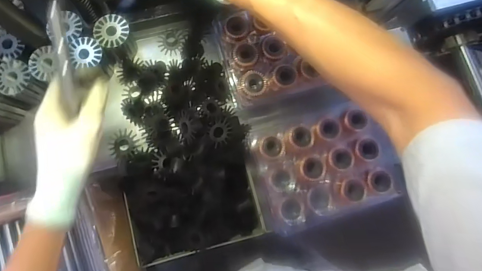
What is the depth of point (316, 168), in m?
0.50
